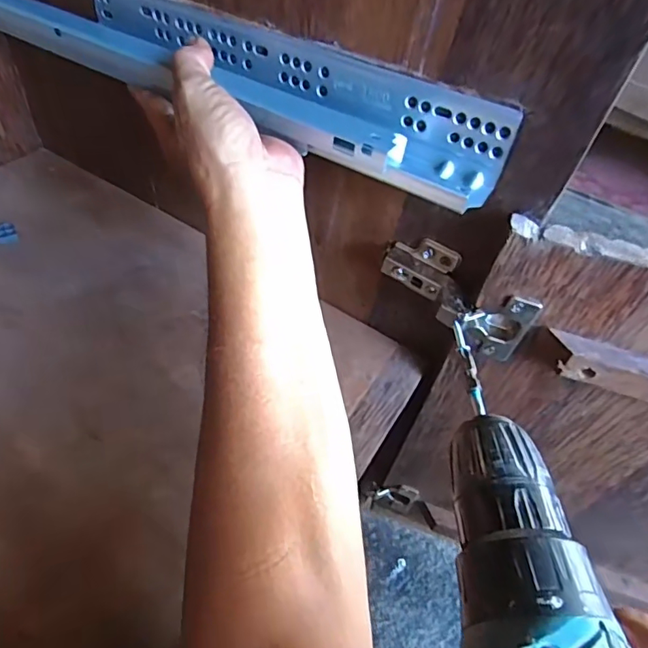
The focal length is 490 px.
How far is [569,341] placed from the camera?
33.0 cm

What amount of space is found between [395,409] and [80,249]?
0.338 metres

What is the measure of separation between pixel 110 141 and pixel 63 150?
0.207 feet

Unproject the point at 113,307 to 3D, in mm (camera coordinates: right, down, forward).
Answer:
(-189, -15, 432)

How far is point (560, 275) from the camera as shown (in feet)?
1.021

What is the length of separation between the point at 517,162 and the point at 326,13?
149 mm

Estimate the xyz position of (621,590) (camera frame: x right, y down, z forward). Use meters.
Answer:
(0.321, 0.288, 0.551)

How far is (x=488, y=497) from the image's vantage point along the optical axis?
0.177 meters

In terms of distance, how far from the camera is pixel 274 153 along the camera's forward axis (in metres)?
0.291

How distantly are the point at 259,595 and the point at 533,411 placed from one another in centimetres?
28.4

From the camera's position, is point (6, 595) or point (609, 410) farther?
point (609, 410)

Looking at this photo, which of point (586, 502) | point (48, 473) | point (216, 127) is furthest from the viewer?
point (586, 502)

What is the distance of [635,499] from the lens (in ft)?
1.489

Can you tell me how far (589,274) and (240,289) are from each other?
211 millimetres

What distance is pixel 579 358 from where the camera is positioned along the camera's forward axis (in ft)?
1.071

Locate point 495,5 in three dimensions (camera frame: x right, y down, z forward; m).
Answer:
(0.087, -0.163, 0.253)

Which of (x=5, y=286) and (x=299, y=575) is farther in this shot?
(x=5, y=286)

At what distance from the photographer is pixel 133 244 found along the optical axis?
48.4 centimetres

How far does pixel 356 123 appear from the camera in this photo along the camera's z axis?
0.298 metres

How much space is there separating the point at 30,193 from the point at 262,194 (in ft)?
1.201

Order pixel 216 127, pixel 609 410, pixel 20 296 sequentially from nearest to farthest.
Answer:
pixel 216 127, pixel 609 410, pixel 20 296

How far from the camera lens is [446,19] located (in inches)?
10.56

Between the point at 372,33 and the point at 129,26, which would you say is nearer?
the point at 372,33
